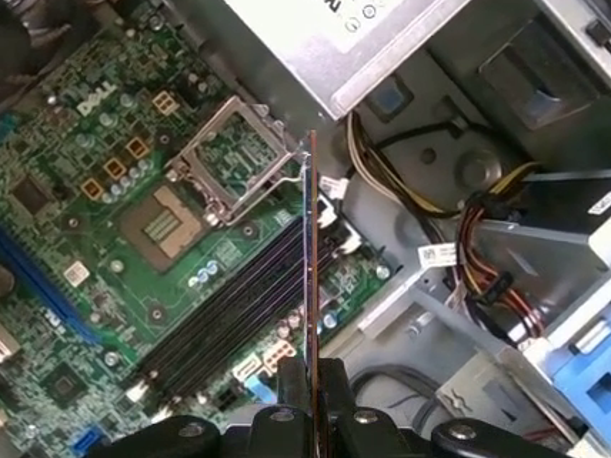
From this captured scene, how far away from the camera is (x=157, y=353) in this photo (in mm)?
336

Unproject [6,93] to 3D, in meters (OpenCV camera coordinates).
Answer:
(-0.148, -0.067, 0.266)

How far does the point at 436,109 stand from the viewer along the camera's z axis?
13.99 inches

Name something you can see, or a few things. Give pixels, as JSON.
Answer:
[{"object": "ram", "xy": [309, 280]}]

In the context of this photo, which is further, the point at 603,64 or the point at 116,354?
the point at 116,354

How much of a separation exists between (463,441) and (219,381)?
0.26 meters

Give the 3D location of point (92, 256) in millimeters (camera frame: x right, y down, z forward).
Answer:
(-129, 16, 336)

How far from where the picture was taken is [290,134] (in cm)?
32.0

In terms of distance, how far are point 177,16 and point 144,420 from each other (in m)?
0.25

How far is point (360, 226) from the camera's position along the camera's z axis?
1.167 ft

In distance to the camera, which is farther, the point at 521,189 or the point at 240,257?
the point at 240,257

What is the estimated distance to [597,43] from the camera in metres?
0.20

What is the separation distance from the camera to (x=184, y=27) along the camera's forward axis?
0.33m

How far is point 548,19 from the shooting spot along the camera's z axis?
199 mm

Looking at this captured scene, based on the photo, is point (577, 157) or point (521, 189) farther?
point (521, 189)

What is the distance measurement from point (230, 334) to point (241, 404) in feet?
0.15

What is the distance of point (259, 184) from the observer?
32.1 cm

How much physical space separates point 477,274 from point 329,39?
0.19 m
